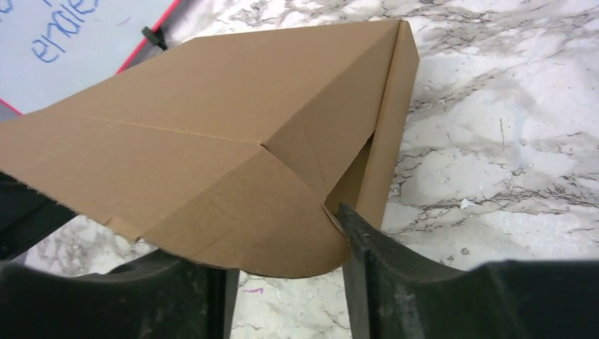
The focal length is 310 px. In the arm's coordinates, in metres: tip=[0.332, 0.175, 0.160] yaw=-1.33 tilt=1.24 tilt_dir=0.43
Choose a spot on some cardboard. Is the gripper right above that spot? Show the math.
Cardboard: at (200, 152)
Spot straight below the gripper: (290, 210)
Error right in the picture ≈ -0.021 m
Error up in the picture ≈ 0.021 m
Picture right, in the arm's axes = (cos(yaw), sin(yaw)) = (cos(-1.33), sin(-1.33)) = (0.238, -0.971)
Picture up, in the arm's axes = (-sin(yaw), cos(yaw)) = (0.971, 0.238)
Move = error right · picture right + error up · picture up = -0.021 · (0.238, -0.971) + 0.021 · (0.971, 0.238) = (0.015, 0.025) m
New position = tip + move = (0.332, 0.175) + (0.015, 0.025) = (0.347, 0.200) m
Length of the move = √(0.015² + 0.025²) = 0.029 m
Lined up (within 0.02 m)? 0.029 ≥ 0.02, so no
